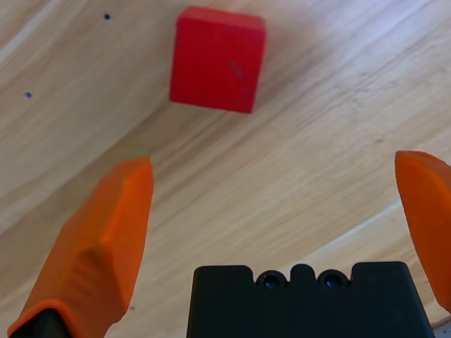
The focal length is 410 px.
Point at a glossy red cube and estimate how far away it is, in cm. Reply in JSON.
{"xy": [219, 58], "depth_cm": 18.3}
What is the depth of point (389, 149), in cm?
24.6
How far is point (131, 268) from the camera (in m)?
0.108
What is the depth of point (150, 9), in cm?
21.3
